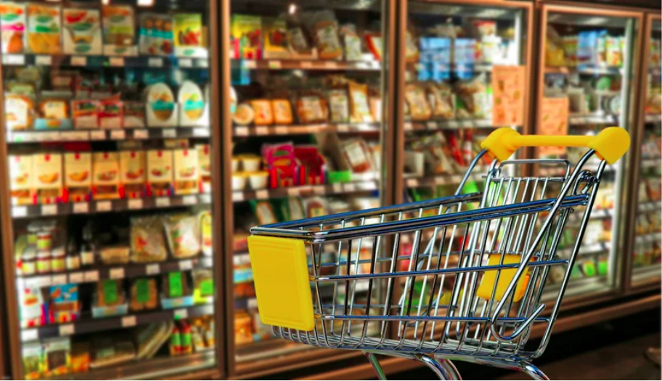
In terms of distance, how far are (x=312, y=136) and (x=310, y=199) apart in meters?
0.32

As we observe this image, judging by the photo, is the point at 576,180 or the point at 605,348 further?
the point at 605,348

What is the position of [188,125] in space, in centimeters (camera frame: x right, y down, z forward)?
(-64, -29, 274)

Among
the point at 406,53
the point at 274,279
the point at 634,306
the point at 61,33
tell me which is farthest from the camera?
the point at 634,306

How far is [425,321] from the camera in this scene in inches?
43.8

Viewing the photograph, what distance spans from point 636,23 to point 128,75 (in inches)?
116

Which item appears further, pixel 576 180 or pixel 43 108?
pixel 43 108

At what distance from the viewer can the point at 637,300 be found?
391 cm

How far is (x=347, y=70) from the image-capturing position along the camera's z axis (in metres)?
3.28

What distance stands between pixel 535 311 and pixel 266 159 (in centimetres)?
198

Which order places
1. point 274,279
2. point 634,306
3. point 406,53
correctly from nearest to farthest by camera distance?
point 274,279 < point 406,53 < point 634,306

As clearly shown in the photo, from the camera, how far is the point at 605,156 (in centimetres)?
109

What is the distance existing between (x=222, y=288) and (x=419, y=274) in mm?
1753

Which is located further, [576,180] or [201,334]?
[201,334]

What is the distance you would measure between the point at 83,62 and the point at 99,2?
0.31 metres

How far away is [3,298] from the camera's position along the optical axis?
232 centimetres

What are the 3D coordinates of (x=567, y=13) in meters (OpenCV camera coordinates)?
(1.32, -0.99, 3.43)

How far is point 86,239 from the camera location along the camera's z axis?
2664mm

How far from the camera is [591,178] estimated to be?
44.4 inches

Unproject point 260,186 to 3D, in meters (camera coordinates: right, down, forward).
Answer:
(-0.33, -0.02, 2.88)

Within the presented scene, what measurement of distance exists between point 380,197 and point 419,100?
2.07 ft

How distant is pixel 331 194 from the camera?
11.1 ft

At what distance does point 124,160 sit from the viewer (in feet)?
8.79
